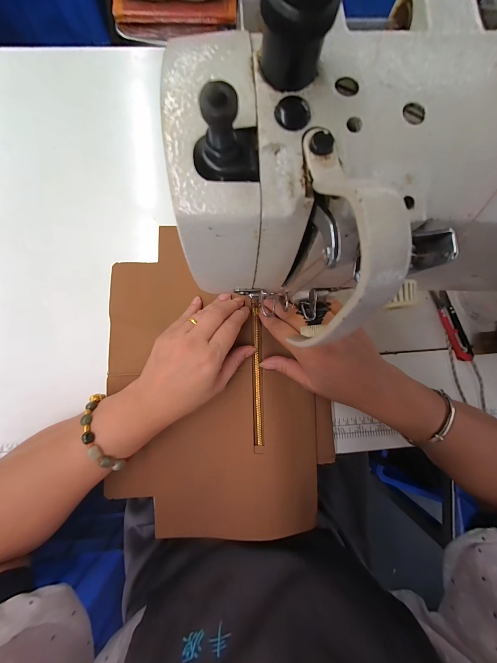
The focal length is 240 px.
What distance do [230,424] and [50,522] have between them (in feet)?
0.59

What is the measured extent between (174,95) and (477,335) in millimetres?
388

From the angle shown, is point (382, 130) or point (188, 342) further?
point (188, 342)

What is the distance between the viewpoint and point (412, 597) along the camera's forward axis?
0.27 meters

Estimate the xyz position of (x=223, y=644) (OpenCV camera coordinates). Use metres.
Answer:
(-0.020, 0.250, 0.193)

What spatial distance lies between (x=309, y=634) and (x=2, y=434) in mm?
480

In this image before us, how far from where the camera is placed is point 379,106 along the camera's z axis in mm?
80

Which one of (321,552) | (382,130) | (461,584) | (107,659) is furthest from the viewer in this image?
(321,552)

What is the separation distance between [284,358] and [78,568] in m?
0.68

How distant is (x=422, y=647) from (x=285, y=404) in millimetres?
210

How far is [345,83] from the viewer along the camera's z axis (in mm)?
80

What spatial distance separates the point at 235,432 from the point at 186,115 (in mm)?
269

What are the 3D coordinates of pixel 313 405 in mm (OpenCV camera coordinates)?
(76, 89, 286)

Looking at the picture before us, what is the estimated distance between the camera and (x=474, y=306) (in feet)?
0.97

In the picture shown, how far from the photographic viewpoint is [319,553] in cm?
28.9

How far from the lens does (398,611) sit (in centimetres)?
22.6

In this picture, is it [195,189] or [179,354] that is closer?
[195,189]

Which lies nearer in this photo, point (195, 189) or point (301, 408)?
point (195, 189)

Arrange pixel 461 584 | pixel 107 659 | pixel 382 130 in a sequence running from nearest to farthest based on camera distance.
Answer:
1. pixel 382 130
2. pixel 107 659
3. pixel 461 584

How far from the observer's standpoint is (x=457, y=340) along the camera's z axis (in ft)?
0.98

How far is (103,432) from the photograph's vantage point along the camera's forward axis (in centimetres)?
22.5

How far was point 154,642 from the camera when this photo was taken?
191 millimetres

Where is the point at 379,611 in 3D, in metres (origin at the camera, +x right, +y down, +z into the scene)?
(0.117, 0.252, 0.218)
